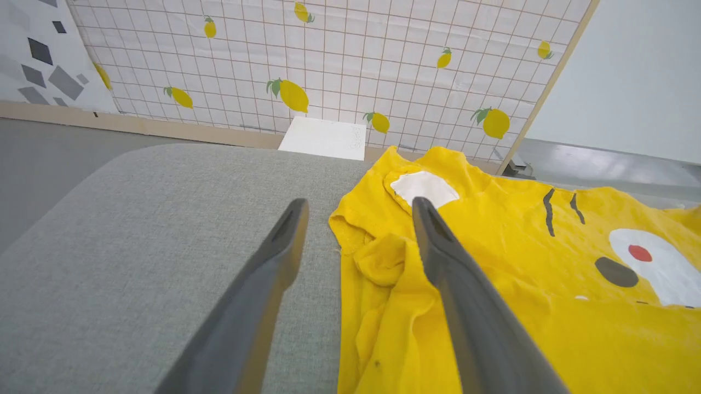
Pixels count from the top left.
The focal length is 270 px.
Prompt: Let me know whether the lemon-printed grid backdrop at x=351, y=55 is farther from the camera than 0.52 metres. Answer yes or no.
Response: yes

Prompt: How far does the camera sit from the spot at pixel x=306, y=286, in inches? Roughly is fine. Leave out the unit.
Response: 8

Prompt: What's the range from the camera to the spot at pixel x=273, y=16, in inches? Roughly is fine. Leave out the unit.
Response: 25

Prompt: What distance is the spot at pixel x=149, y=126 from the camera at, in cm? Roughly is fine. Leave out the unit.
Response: 87

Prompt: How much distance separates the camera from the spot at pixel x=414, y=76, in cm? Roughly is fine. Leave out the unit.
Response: 70

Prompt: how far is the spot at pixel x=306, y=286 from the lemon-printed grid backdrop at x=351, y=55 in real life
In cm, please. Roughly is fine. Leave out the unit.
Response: 64

